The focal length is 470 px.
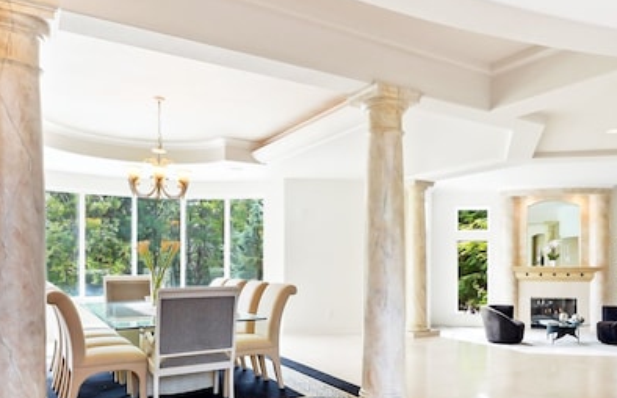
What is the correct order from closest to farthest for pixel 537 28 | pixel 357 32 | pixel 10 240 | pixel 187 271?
pixel 10 240, pixel 537 28, pixel 357 32, pixel 187 271

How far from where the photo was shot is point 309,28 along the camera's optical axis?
3.31 metres

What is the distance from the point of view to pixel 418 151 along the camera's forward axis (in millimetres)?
6587

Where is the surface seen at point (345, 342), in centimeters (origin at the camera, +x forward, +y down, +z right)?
(729, 227, 56)

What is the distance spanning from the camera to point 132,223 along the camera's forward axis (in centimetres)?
791

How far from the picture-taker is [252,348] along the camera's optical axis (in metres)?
4.38

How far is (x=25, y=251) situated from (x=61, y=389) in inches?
88.4

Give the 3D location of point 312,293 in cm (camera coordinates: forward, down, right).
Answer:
(817, 168, 5)

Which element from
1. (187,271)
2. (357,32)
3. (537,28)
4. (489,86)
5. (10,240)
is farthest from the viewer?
(187,271)

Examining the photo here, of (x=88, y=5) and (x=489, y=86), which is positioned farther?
(x=489, y=86)

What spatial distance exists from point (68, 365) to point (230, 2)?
10.2ft

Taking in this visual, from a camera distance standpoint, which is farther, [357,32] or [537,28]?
[357,32]

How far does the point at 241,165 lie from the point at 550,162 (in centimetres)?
411

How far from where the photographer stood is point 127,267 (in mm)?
7787

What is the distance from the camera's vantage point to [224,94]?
4.67 meters

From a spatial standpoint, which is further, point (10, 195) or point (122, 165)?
point (122, 165)

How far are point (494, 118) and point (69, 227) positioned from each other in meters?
6.38

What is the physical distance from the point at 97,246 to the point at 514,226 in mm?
8293

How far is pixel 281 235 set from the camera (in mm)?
8133

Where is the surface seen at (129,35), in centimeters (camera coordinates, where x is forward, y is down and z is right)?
(270, -92, -103)

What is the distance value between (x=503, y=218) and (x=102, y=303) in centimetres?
823

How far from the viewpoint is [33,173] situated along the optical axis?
2.32 m

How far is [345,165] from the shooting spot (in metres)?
7.32
